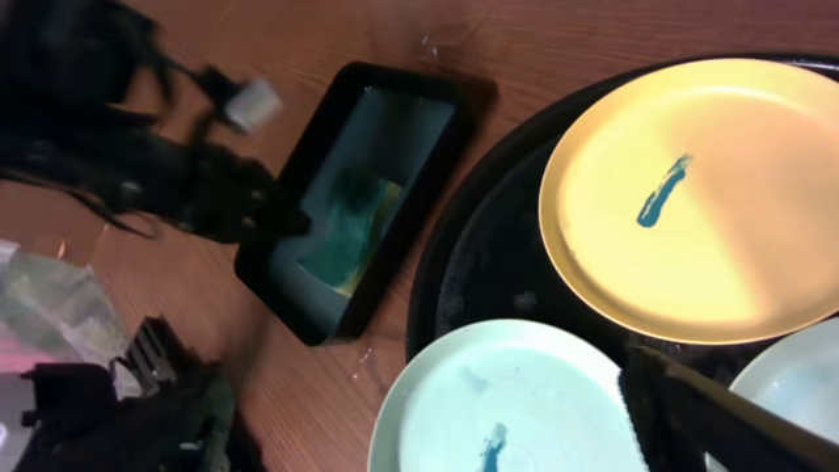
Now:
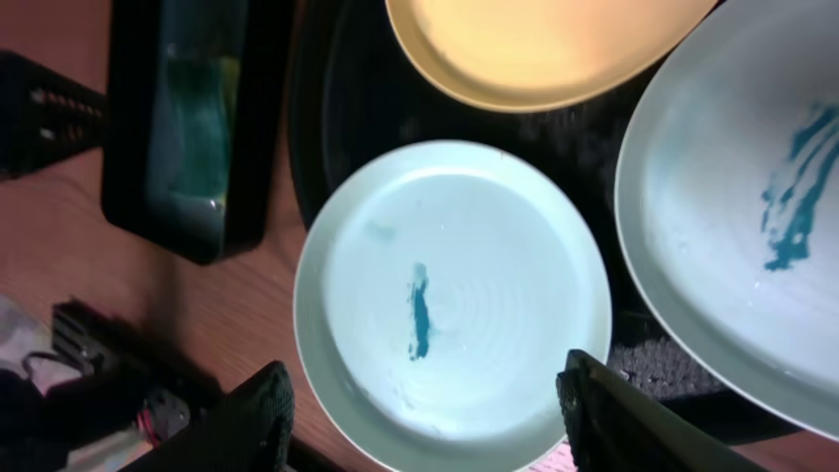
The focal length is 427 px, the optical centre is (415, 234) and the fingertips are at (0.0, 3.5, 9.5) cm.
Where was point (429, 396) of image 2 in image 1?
out of view
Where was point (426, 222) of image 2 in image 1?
[518, 389]
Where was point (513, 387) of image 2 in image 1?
out of view
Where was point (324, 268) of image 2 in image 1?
[413, 393]
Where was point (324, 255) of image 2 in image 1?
[416, 382]
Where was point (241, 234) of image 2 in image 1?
[347, 330]
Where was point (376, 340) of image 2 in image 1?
out of view
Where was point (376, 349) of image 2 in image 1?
out of view
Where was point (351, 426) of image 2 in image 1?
out of view
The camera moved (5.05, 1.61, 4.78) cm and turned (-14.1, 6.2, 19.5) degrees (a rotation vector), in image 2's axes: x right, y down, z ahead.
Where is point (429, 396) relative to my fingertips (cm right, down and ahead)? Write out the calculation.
Match in image 1: out of view, so can't triangulate
Depth: about 25.9 cm
Right of the camera = (x - centre x) * depth / focal length = (429 - 415) * 25.9 / 427 = 0.8 cm
Down from the camera = (y - centre y) * depth / focal length = (396 - 234) * 25.9 / 427 = 9.8 cm
From the fingertips = (right, down, depth) - fingertips = (0.8, 9.8, 25.9) - (0.0, 3.5, 9.5) = (0.8, 6.3, 16.4) cm
Between the fingers? no
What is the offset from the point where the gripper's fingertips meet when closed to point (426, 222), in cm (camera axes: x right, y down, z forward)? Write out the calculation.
Match in image 1: (518, 389)
Lens distortion: small
Corrected for the turn = (518, 389) rotated by (14.1, -6.2, -19.5) degrees = (493, 245)
Shift in x = 493 - 426 = 67 px
Pixels from centre = 493 - 415 = 78 px
Depth = (focal length * move right - pixels from centre * move ahead) / shift = (427 * 5.05 - 78 * 4.78) / 67 = (2156.35 - 372.84) / 67 = 1783.51 / 67 = 26.6 cm
Right of the camera = (x - centre x) * depth / focal length = (426 - 415) * 26.6 / 427 = 0.7 cm
Down from the camera = (y - centre y) * depth / focal length = (222 - 234) * 26.6 / 427 = -0.7 cm
From the fingertips = (right, down, depth) - fingertips = (0.7, -0.7, 26.6) - (0.0, 3.5, 9.5) = (0.7, -4.2, 17.1) cm
Between the fingers? no
